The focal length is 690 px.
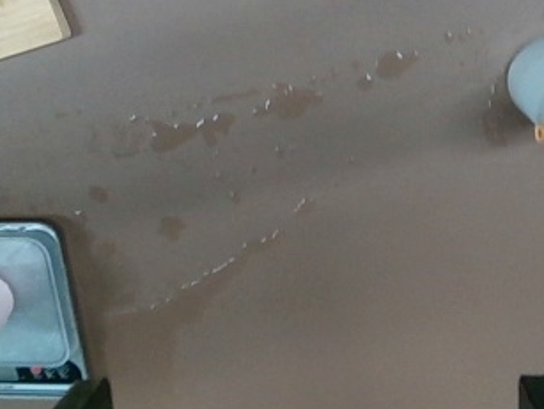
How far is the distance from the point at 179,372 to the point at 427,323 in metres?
0.271

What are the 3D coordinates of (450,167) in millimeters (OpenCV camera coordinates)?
(163, -34, 609)

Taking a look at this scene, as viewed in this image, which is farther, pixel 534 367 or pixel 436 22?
pixel 534 367

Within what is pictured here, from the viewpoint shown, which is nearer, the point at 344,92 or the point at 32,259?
the point at 344,92

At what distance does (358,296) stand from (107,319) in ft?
0.875

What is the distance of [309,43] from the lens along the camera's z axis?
591 mm

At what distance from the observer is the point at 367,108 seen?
1.981 ft

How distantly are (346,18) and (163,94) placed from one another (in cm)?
18.3

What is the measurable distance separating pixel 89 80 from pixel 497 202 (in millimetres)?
392

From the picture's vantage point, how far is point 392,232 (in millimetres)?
649

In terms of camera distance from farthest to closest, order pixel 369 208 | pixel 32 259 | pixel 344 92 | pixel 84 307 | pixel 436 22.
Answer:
pixel 84 307 → pixel 32 259 → pixel 369 208 → pixel 344 92 → pixel 436 22

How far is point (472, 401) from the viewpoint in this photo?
2.322ft

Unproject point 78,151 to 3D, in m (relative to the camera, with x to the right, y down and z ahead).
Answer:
(-0.182, -0.052, 0.682)

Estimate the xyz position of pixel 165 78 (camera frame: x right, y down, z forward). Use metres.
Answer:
(-0.095, -0.115, 0.633)

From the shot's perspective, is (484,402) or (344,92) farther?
(484,402)

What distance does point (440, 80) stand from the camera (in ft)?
1.900

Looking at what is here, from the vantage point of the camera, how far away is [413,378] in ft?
2.332

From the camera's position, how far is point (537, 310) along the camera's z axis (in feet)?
2.133

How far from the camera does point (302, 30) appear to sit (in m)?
0.588

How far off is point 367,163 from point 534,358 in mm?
263

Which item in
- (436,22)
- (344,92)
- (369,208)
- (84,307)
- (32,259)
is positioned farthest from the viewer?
(84,307)

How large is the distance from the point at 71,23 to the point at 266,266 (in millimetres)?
290

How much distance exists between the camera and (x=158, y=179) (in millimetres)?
677
